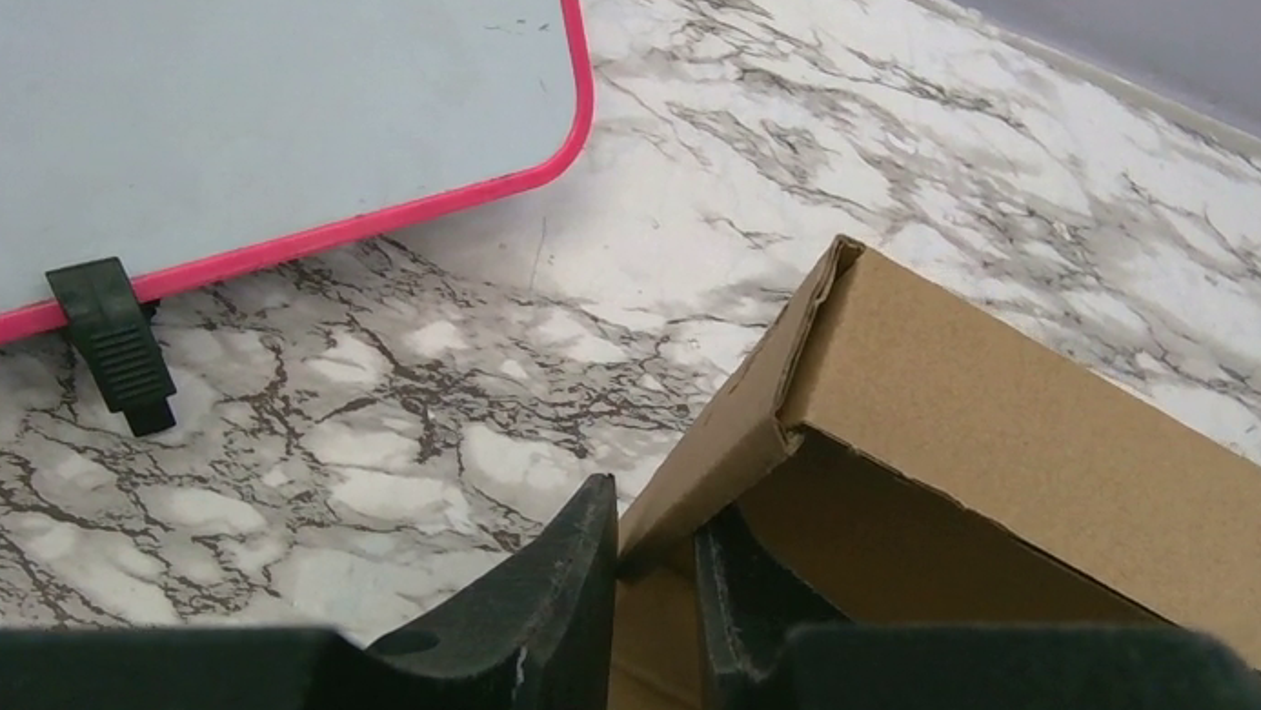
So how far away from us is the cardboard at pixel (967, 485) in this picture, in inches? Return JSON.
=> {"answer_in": 3.5}
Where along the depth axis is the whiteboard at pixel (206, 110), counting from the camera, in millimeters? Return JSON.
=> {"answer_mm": 173}
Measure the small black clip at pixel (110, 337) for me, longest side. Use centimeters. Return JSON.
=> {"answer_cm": 4.1}
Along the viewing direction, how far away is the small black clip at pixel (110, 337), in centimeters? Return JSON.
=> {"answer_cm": 16.2}
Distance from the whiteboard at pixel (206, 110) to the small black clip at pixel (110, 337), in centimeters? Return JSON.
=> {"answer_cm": 5.4}
